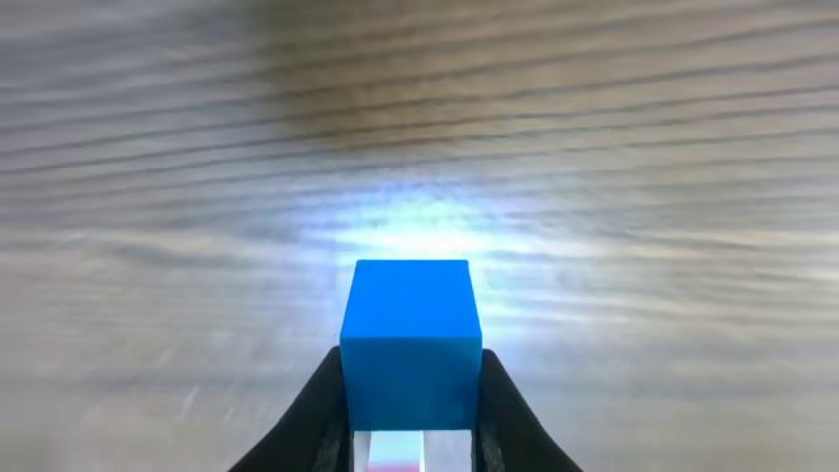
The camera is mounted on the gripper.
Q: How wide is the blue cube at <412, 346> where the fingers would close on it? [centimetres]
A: 2.5 cm
